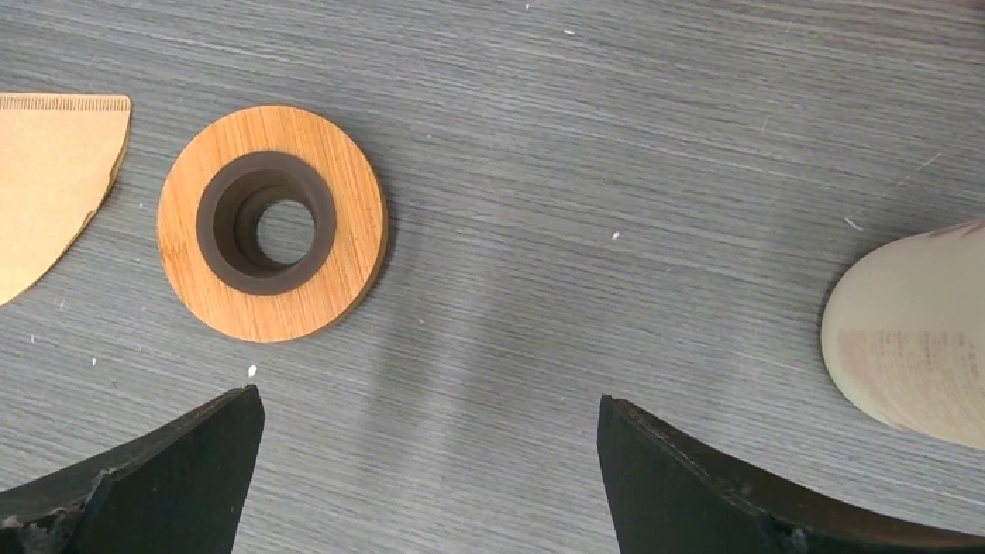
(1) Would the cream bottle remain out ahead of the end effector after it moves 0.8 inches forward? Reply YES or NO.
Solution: YES
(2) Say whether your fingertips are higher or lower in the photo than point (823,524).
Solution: higher
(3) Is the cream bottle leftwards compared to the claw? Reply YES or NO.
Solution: NO
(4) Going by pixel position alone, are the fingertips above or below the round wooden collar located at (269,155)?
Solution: below
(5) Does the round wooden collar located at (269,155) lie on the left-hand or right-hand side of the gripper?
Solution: left
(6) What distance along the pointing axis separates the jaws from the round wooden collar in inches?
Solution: 5.5 inches
